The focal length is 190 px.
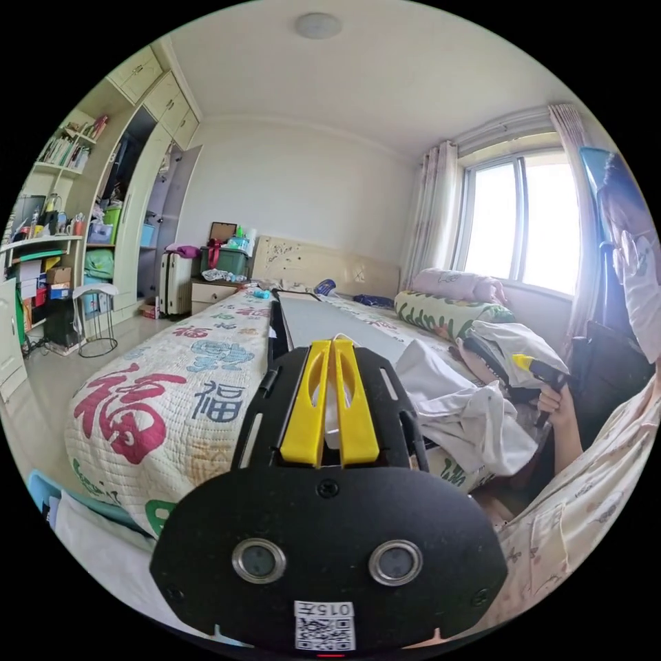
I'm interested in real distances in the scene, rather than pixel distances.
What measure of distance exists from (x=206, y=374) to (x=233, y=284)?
221.1 centimetres

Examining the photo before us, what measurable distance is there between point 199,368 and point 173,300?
8.563 ft

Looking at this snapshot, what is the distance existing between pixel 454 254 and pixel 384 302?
146.1 centimetres

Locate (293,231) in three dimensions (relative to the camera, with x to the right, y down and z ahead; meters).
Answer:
(-0.634, -1.720, 2.836)

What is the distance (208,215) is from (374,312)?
9.777 ft

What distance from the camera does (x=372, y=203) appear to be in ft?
9.871

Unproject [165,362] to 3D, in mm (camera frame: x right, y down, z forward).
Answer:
(-461, 69, 414)

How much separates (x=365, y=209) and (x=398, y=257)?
111.2 centimetres

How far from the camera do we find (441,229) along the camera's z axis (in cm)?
246.9

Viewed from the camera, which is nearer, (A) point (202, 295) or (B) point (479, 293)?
(B) point (479, 293)

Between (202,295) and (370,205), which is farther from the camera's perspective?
(370,205)

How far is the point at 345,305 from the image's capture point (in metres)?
2.438

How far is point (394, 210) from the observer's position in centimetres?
315.7

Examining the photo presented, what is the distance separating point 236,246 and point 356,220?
2047mm

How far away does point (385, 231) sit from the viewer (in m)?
3.257

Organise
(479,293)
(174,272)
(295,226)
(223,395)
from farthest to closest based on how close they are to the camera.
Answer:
(295,226)
(174,272)
(479,293)
(223,395)

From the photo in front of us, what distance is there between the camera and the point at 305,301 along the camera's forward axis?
7.172 ft

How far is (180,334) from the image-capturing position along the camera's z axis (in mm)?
608

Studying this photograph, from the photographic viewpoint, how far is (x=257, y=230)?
105.20 inches

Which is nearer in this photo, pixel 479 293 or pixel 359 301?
pixel 479 293

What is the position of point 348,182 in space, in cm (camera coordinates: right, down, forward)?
(26.7, -272.1, 276.5)

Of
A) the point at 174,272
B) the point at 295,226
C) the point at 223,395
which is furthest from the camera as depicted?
the point at 295,226

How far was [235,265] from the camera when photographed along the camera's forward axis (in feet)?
7.898
